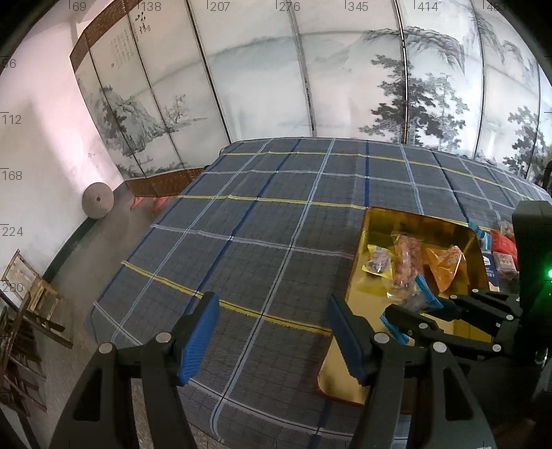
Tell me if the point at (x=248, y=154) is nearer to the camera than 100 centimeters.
Yep
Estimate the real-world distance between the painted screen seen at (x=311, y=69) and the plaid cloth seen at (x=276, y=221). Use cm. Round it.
About 89 centimeters
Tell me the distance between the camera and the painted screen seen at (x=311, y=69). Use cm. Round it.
About 76 centimeters
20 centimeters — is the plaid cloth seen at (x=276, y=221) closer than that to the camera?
Nope
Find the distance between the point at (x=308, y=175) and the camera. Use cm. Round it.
About 44 centimeters
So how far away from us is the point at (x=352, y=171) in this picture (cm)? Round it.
About 42 centimeters
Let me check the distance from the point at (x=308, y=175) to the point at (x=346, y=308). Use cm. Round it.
About 38 centimeters
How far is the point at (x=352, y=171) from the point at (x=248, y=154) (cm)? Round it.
About 31 centimeters
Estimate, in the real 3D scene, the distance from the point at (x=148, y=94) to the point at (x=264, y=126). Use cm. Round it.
About 88 centimeters
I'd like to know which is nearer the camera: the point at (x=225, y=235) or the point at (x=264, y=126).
The point at (x=225, y=235)
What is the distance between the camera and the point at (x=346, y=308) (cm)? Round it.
About 10 centimeters
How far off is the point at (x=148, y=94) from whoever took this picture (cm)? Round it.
About 101 centimeters
